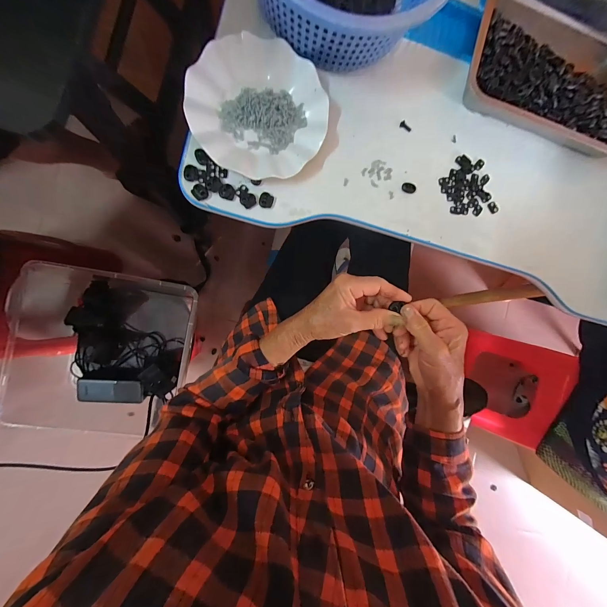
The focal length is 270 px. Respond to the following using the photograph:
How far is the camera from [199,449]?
0.30m

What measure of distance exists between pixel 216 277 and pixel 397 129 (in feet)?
2.64

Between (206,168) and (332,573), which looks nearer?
(332,573)

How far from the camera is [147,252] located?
1.07 metres

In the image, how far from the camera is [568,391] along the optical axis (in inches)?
26.43

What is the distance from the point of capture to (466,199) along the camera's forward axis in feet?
1.40

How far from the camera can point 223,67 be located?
363 mm

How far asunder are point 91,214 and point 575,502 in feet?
6.77

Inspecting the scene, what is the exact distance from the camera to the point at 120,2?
39.8 cm

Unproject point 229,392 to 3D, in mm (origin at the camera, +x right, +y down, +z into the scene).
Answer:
(-100, 120, 363)

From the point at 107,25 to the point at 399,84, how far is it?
433 millimetres

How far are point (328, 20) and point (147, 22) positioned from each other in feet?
2.26

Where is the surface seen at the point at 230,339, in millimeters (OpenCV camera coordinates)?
(-134, 66, 496)

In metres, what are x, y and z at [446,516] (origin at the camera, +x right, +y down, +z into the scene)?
(0.179, 0.268, 0.340)

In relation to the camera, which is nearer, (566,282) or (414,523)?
(414,523)

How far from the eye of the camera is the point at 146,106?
47.7cm

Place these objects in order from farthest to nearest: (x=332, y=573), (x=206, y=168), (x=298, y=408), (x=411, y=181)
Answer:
1. (x=411, y=181)
2. (x=206, y=168)
3. (x=298, y=408)
4. (x=332, y=573)

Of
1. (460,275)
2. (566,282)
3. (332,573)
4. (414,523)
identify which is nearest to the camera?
(332,573)

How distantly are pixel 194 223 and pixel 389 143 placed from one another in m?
0.59

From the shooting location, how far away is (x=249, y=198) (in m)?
0.37

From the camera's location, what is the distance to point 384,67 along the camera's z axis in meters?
0.42

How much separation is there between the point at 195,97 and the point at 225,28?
0.12 metres

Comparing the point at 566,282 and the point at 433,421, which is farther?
the point at 566,282
